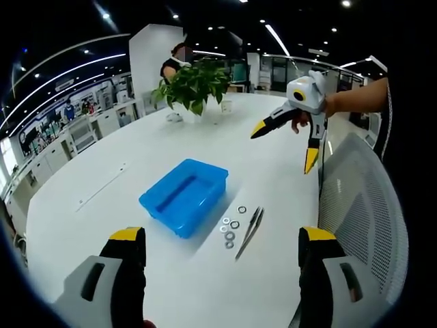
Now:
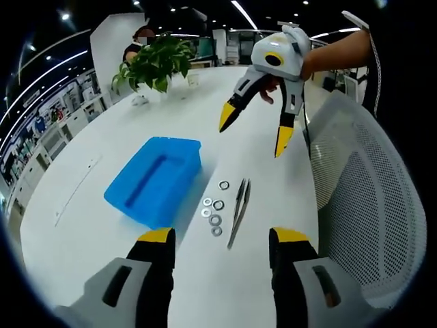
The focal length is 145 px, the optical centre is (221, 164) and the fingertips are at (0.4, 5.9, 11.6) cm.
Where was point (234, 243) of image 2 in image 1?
[240, 256]
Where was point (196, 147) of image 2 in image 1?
[224, 175]
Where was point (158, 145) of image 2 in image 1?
[191, 167]
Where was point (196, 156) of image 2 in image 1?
[223, 182]
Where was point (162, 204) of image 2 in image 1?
[191, 216]
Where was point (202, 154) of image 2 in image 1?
[228, 181]
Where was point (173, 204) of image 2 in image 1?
[198, 218]
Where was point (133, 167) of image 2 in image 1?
[167, 180]
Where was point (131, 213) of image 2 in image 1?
[161, 218]
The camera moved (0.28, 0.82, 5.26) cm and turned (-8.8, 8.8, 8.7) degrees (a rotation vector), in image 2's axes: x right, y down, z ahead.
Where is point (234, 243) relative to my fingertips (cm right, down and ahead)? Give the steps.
In image 1: (240, 256)
Lens distortion: too large to triangulate
Depth: about 17.6 cm
Right of the camera: about 1.7 cm
Down from the camera: about 10.7 cm
Offset = (right, down, depth) - fingertips = (1.7, 10.7, 17.6) - (0.4, 5.9, 11.6) = (1.3, 4.8, 6.0) cm
Between the fingers? no
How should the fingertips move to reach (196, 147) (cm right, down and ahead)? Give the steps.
In image 1: (224, 175)
Lens distortion: small
Without the rotation = (224, 175) rotated by (8.8, -8.8, -8.7) degrees = (202, 154)
Parallax in y = 154 - 147 = 7 px, too small to triangulate
Depth: about 25.3 cm
Right of the camera: about -4.5 cm
Down from the camera: about -3.1 cm
Offset = (right, down, depth) - fingertips = (-4.5, -3.1, 25.3) - (0.4, 5.9, 11.6) = (-4.9, -9.0, 13.7) cm
Between the fingers? no
